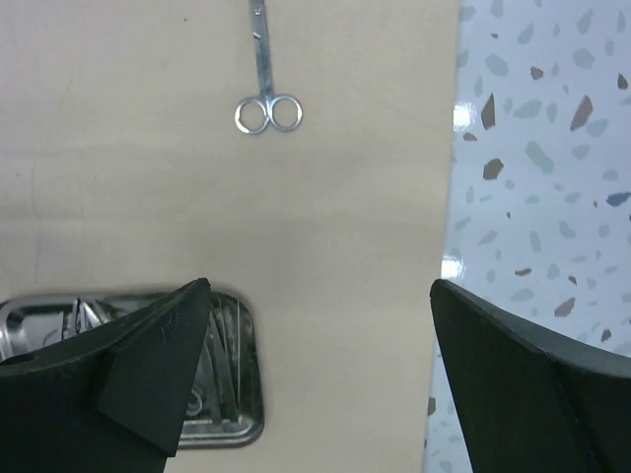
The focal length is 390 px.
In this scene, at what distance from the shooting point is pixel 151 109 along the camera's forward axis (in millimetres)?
310

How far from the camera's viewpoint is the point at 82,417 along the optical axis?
71 mm

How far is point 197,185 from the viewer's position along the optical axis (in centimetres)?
32.4

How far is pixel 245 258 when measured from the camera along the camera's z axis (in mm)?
338

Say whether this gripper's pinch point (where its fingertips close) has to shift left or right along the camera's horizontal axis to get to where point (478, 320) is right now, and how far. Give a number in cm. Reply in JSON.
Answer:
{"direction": "right", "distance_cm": 4.3}

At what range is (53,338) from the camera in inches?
14.11

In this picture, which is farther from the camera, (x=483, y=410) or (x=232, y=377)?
(x=232, y=377)

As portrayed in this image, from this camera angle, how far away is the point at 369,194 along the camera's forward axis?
12.75 inches

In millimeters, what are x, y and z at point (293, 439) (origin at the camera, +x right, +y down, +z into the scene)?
(-30, 195, 381)

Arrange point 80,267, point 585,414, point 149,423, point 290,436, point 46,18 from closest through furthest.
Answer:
point 585,414 < point 149,423 < point 46,18 < point 80,267 < point 290,436

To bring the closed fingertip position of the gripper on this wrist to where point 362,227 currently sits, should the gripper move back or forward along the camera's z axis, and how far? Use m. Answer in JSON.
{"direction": "forward", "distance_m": 0.181}

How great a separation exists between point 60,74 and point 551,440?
38.3 cm

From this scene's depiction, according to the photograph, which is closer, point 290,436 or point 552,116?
point 552,116

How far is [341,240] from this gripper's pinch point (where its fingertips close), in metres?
0.186

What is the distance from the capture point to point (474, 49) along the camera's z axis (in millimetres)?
299

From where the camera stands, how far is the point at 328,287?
34.4cm

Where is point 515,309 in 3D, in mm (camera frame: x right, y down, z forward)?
(174, 61, 349)

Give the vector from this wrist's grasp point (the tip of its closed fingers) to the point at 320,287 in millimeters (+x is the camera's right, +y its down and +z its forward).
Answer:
(-1, 21, 194)

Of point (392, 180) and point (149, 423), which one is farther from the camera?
point (392, 180)

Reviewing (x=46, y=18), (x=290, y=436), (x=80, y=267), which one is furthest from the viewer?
(x=290, y=436)

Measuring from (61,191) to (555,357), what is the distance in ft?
1.224

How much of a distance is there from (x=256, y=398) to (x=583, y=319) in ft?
1.017

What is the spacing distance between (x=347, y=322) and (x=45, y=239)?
0.906ft

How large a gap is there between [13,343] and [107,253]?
0.135 m

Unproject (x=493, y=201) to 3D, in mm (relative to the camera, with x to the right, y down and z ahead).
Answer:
(144, -35, 326)

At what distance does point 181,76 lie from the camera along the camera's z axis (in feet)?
0.997
